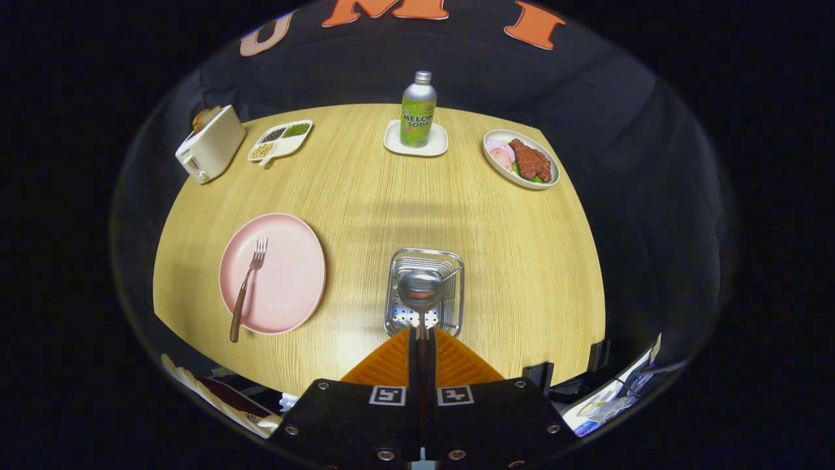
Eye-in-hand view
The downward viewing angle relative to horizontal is 65°.
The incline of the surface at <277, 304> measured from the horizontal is 3°.
